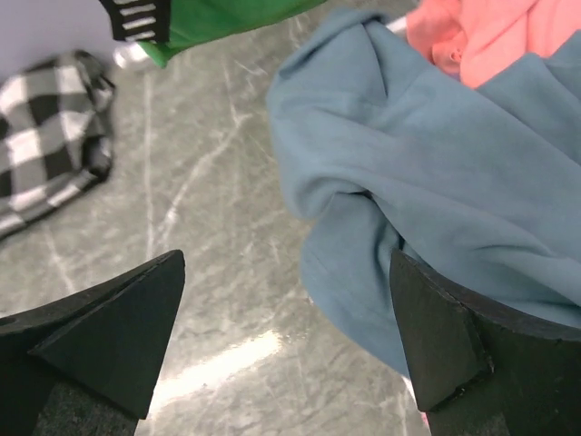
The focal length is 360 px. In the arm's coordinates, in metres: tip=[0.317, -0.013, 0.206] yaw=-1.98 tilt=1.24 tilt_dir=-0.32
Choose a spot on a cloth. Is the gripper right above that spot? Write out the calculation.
Cloth: pixel (55, 147)
Spot straight below the gripper: (326, 293)
Error right in the image ≈ -0.335 m
Error up in the image ≈ 0.189 m
Image right, in the arm's axes = (cos(yaw), sin(yaw)) = (cos(-1.98), sin(-1.98)) = (-0.398, -0.917)
Image up, in the arm's axes = (-sin(yaw), cos(yaw)) = (0.917, -0.398)
Move = error right × image right + error up × image up = -0.335 × (-0.398, -0.917) + 0.189 × (0.917, -0.398) = (0.307, 0.232) m
Target = tip + move = (0.317, -0.013) + (0.307, 0.232) = (0.624, 0.219) m
Distance to move = √(0.307² + 0.232²) = 0.385 m
Lined up (within 0.02 m)? 0.385 ≥ 0.02, so no
